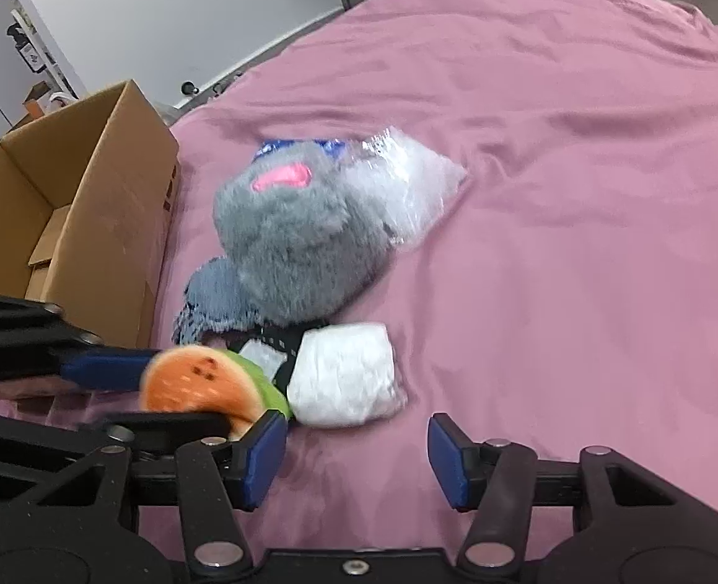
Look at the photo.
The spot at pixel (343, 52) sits 16.0 inches from the camera.
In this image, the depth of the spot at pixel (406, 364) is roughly 8.4 inches.
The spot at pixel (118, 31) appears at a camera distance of 40.0 inches.
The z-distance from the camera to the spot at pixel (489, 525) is 2.5 inches.
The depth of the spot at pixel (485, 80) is 13.0 inches.
